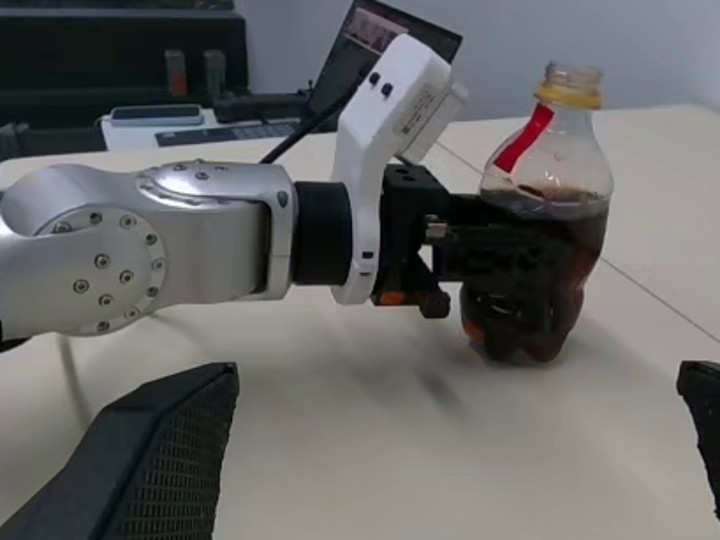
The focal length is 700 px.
**How much more remote from the camera is the spot at pixel <233, 136> than the spot at pixel <486, 449>?**
71.2 cm

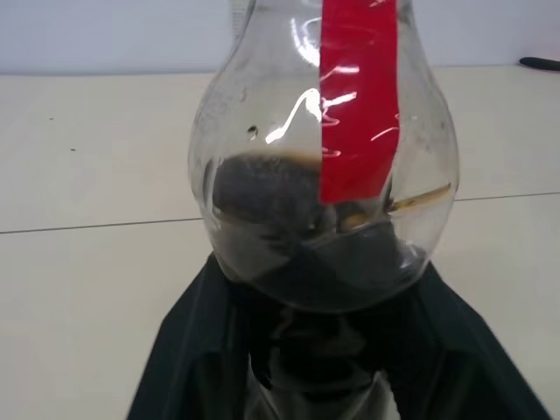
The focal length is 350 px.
**How much more remote from the camera is the spot at pixel <138, 237> than the spot at pixel <486, 336>?**
15.0 cm

